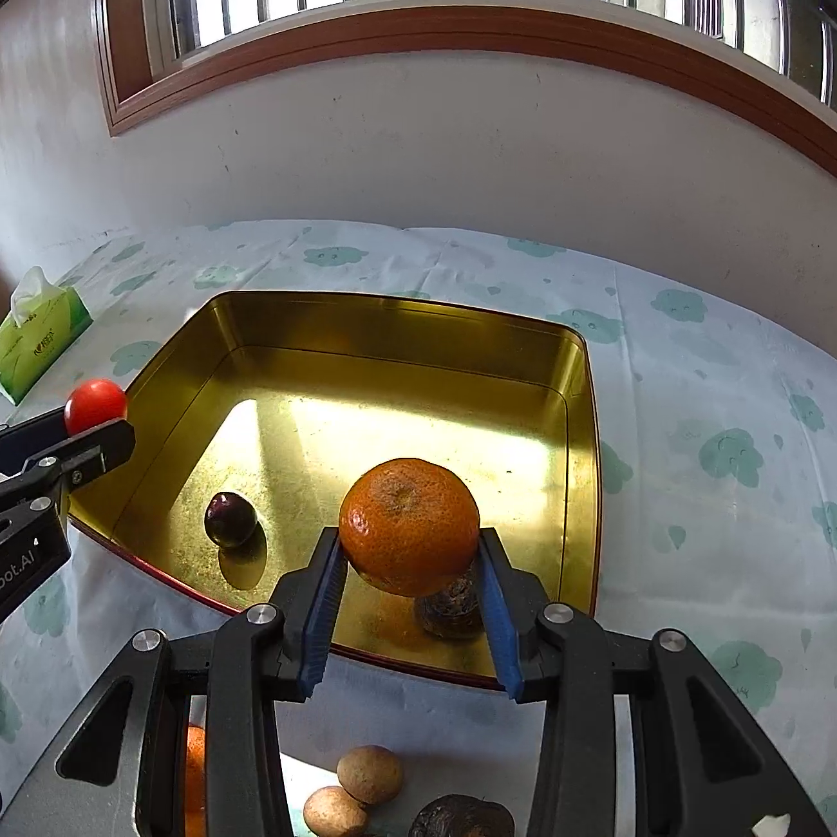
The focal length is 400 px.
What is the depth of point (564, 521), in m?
0.180
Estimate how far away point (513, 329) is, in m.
0.203
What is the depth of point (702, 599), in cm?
14.6
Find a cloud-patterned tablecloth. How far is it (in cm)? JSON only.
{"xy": [734, 400], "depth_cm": 22.9}
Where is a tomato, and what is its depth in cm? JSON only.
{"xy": [95, 397], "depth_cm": 12.5}
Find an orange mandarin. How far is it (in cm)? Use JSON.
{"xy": [407, 525], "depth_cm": 10.1}
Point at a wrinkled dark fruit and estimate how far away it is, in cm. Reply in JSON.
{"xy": [449, 604], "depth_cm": 13.9}
